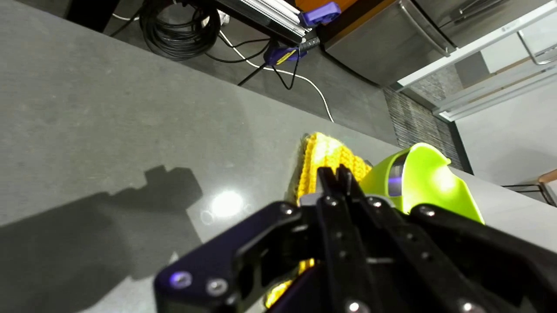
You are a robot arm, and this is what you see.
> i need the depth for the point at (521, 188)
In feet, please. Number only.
11.2
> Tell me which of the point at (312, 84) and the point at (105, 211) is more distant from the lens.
point at (312, 84)
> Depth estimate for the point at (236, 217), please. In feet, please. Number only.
0.8
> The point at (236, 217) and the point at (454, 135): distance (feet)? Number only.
15.1
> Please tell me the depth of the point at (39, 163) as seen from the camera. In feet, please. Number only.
0.6
